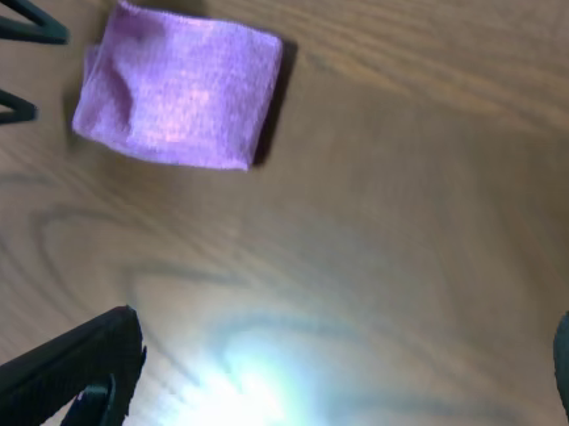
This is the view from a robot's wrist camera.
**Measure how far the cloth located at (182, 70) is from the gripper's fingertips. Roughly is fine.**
approx. 0.30 meters

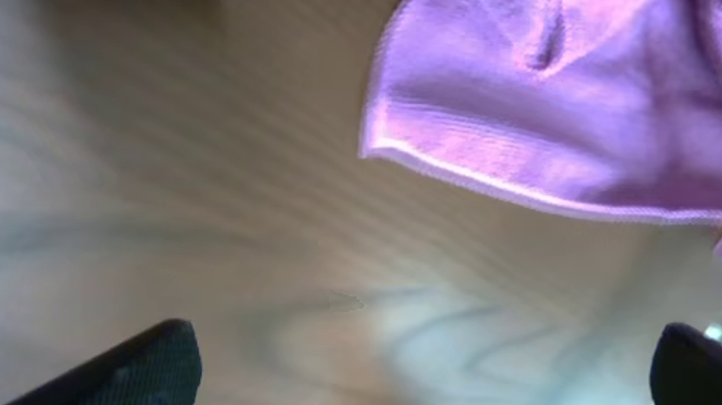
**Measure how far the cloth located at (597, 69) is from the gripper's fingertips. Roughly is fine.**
approx. 0.20 meters

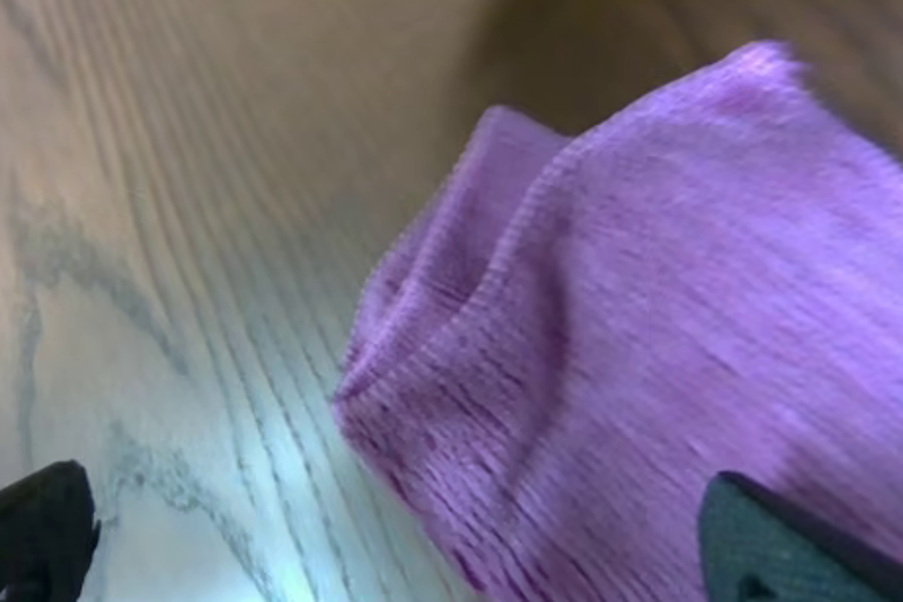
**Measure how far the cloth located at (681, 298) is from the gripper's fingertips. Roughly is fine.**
approx. 0.07 meters

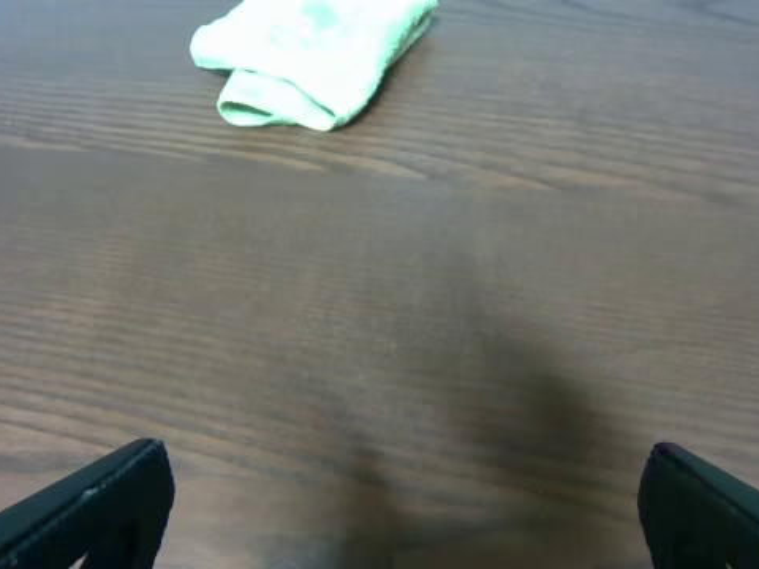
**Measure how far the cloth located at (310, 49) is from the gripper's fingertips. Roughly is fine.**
approx. 0.31 meters

